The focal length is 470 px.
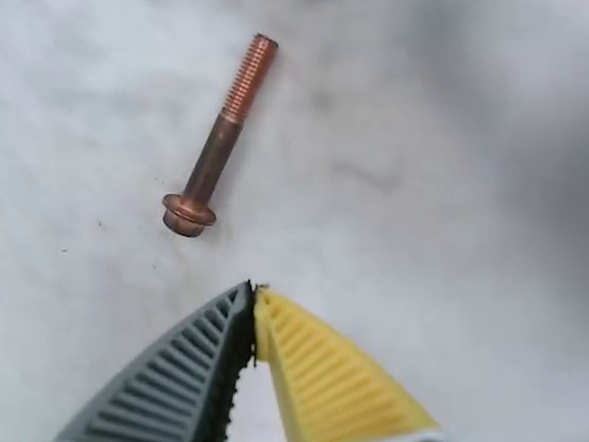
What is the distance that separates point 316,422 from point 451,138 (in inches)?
4.69

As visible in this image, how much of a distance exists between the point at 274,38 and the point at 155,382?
122 mm

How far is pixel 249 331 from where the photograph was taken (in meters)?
0.12

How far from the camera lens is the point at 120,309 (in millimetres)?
206

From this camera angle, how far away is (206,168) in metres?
0.17

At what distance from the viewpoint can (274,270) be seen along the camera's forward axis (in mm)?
194

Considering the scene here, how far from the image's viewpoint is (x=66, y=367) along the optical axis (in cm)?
22.0

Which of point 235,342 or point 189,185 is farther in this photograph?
point 189,185

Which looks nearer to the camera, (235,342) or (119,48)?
(235,342)

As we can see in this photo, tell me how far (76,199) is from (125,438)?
13.6cm

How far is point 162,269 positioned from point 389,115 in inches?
4.34

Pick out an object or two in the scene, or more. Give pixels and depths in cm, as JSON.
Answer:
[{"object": "copper bolt", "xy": [215, 143], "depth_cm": 17.0}]

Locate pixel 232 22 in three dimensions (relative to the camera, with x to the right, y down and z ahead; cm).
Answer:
(-2.2, -6.9, 16.5)

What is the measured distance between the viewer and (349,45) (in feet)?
0.54

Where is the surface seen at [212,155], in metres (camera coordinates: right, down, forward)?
(-0.030, -0.024, 0.172)

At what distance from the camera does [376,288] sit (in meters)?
0.19

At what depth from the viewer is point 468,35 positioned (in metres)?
0.16
